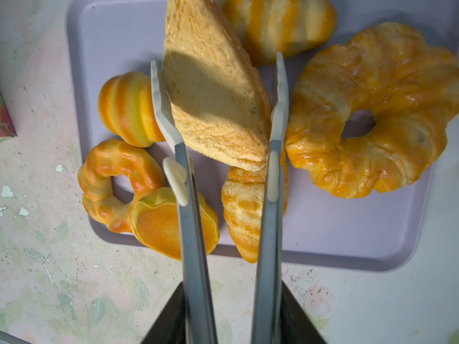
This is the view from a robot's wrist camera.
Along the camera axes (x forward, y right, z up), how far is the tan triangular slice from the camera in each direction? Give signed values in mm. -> [142, -8, 54]
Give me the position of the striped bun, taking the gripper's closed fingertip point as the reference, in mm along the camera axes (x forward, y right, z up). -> [90, -98, 116]
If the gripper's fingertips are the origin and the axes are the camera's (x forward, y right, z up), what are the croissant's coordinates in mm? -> [88, 18, 25]
